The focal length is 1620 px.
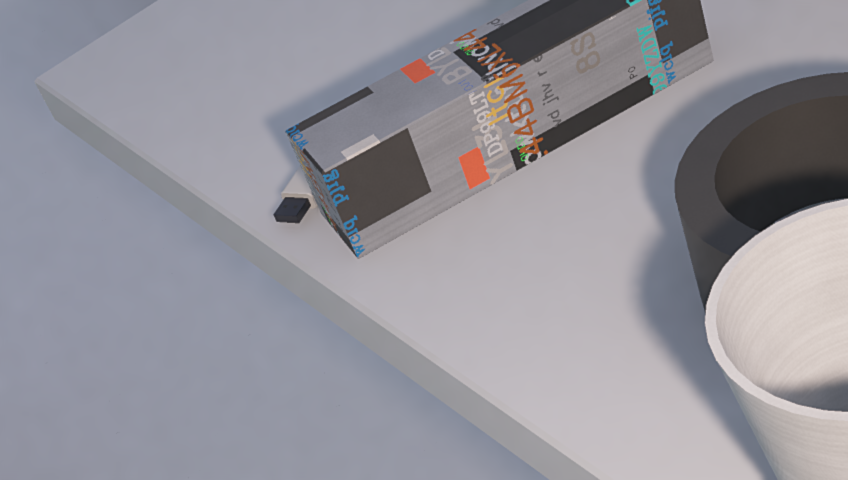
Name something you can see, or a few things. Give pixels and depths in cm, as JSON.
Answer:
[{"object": "box", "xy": [489, 108], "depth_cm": 65.5}]

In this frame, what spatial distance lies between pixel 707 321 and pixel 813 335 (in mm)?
56

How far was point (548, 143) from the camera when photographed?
2.222ft

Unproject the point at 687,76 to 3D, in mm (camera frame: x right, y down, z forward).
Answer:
(113, -70, 693)

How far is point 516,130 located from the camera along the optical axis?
2.187 feet

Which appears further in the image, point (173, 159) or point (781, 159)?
point (173, 159)

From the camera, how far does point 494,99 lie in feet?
2.146

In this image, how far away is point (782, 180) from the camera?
23.55 inches

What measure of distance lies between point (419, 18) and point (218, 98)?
106mm

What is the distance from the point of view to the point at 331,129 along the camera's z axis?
65.6 cm

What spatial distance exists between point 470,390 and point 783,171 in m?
0.141

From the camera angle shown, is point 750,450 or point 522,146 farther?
point 522,146

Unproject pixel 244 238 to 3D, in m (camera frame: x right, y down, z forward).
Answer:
(-0.080, -0.001, 0.716)

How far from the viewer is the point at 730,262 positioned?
474 millimetres

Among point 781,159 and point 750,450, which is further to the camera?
point 781,159

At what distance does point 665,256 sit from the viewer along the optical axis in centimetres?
61.1

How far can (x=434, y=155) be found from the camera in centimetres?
65.5

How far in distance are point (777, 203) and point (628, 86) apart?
10.4cm
